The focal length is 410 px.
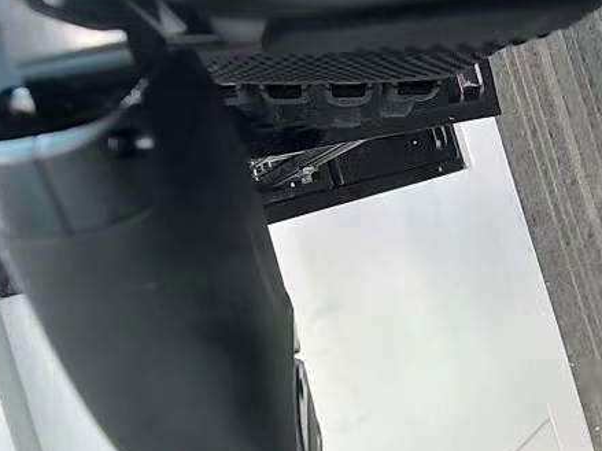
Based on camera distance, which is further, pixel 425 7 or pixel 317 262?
pixel 317 262

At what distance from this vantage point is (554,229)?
0.66 metres

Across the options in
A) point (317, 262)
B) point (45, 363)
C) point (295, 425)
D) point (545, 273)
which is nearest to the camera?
point (295, 425)

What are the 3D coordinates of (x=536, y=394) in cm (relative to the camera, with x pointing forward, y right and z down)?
(63.3, 36.6, 26.1)

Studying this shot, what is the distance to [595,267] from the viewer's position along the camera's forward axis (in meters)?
0.62

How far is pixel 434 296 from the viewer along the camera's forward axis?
555 millimetres

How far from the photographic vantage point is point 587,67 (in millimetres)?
565

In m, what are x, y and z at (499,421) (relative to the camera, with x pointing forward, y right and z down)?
(0.582, 0.282, 0.277)

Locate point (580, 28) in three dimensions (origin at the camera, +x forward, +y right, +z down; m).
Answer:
(0.557, 0.398, -0.281)

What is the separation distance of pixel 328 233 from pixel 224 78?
41.8 cm

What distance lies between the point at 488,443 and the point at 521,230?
1.094ft

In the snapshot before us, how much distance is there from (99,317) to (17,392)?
13.35 inches

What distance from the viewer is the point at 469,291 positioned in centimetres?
59.3

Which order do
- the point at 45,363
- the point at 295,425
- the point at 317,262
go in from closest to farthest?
the point at 295,425
the point at 45,363
the point at 317,262

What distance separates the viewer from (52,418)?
325mm

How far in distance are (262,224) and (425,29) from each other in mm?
34

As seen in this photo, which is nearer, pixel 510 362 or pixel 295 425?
pixel 295 425

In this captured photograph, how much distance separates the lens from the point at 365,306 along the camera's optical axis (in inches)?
19.43

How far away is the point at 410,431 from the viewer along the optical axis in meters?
0.50

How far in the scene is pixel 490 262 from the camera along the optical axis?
0.63 meters

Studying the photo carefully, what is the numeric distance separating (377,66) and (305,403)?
0.06 m

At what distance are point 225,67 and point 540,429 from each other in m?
0.76

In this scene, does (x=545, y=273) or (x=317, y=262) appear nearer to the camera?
(x=317, y=262)
